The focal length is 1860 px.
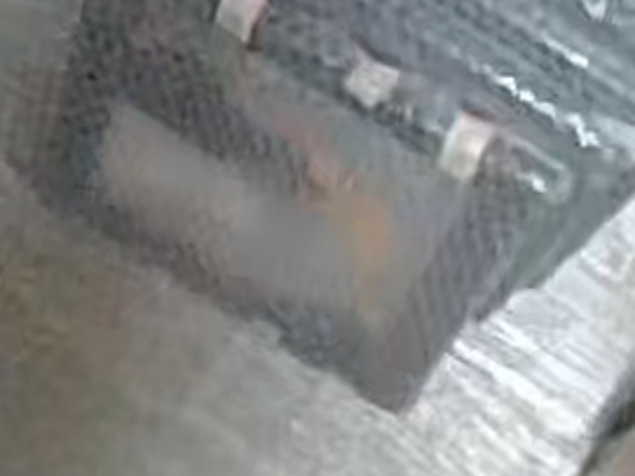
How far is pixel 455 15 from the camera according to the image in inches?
34.64

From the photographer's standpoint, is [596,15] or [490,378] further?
[490,378]

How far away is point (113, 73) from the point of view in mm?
954

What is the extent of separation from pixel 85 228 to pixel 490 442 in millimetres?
270

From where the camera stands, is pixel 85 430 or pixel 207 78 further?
pixel 85 430

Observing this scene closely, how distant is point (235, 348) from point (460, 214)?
219 mm

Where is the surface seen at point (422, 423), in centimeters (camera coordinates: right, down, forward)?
(6.3, 11.0, 110.3)

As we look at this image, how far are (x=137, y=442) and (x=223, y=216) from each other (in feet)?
0.526

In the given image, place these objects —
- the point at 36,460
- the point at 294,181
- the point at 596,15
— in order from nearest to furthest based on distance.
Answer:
the point at 596,15
the point at 294,181
the point at 36,460

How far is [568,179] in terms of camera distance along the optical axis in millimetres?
884

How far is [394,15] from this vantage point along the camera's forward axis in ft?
2.911

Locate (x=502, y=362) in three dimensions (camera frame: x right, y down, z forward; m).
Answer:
(0.110, 0.074, 1.100)

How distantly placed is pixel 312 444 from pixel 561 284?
0.576 ft

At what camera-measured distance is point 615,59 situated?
2.840ft

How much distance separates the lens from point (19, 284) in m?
1.078

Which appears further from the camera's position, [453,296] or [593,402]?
[593,402]

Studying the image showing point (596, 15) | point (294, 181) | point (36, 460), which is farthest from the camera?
point (36, 460)

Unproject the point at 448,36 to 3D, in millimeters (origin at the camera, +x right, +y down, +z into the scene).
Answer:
(62, -95, 882)

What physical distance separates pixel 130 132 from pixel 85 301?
0.124 m

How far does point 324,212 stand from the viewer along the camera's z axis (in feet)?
3.236

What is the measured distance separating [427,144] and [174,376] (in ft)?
0.891

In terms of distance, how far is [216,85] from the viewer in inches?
36.87

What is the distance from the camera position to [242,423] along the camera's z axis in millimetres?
1099
